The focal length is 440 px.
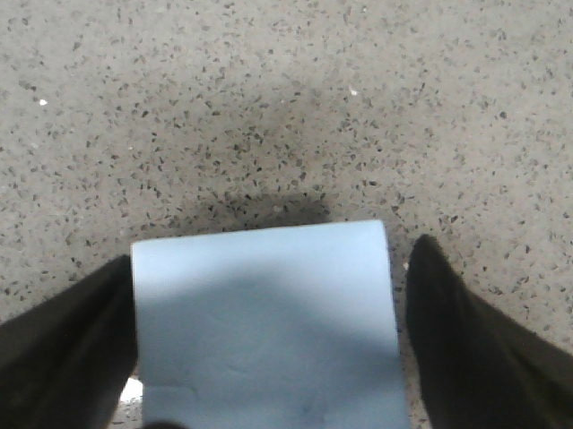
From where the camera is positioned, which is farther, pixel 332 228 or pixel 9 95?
pixel 9 95

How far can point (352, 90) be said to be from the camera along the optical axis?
16.9 cm

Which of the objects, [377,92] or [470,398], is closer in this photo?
[470,398]

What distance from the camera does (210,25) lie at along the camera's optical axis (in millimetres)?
166

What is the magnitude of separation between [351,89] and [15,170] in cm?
12.5

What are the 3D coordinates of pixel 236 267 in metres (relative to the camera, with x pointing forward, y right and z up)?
(0.100, -0.011, -0.012)

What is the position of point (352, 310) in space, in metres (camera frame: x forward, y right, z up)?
(0.102, 0.015, -0.022)

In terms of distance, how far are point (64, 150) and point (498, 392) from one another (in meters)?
0.150

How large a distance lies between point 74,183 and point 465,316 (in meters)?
0.133

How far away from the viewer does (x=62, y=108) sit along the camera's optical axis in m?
0.158

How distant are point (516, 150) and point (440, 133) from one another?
31 mm

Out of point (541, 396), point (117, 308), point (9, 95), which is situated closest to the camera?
point (541, 396)

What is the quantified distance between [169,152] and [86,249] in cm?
4.4

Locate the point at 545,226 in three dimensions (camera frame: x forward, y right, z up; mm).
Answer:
(171, 99, -4)

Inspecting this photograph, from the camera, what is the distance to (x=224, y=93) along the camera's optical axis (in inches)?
6.46

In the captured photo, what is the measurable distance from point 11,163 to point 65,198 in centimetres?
2.3

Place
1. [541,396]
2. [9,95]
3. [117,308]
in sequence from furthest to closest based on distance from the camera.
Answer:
[9,95] → [117,308] → [541,396]

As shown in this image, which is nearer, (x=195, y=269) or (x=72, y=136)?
(x=195, y=269)

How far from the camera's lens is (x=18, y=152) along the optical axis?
15.5cm

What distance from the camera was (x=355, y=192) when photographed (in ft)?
0.542

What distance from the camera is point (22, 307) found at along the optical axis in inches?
5.93

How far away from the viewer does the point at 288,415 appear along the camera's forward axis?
0.321ft

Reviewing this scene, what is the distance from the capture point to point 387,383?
0.100 metres
